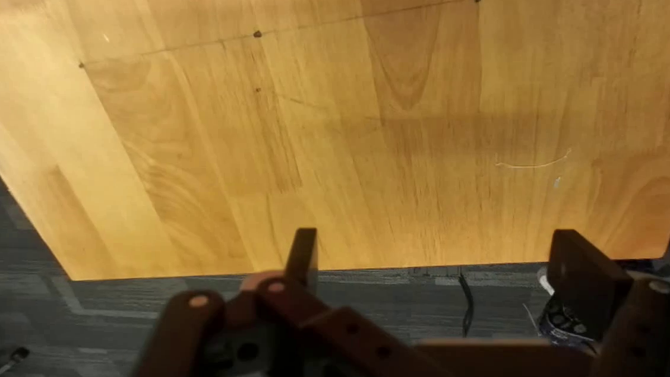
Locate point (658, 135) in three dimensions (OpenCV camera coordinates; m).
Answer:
(0.231, -0.038, 0.302)

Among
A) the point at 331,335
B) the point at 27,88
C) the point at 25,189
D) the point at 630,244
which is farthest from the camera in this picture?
the point at 25,189

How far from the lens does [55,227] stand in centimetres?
47.4

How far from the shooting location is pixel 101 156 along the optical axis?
0.409m

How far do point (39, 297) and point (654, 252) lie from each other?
1.954 metres

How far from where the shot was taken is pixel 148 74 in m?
0.354

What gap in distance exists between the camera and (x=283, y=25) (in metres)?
0.312

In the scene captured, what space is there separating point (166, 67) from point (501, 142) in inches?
10.50

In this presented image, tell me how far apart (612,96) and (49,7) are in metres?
0.417

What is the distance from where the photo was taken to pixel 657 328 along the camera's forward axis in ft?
0.293

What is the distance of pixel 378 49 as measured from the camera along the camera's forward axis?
1.009ft

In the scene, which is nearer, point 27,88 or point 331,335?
point 331,335

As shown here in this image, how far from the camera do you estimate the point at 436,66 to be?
306 millimetres

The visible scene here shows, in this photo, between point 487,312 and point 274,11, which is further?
point 487,312

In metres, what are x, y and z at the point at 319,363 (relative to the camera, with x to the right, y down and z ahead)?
(-0.003, 0.037, 0.093)

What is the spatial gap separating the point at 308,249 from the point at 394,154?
22.4 cm

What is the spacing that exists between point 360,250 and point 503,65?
0.207 m

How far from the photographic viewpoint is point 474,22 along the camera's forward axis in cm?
28.6

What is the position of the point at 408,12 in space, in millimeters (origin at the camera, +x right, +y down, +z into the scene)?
(50, -119, 290)

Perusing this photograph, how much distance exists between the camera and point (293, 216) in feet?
1.331

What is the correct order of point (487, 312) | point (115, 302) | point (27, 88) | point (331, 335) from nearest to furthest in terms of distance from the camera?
point (331, 335), point (27, 88), point (487, 312), point (115, 302)

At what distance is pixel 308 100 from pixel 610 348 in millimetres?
284

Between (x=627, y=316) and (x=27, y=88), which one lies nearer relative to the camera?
(x=627, y=316)
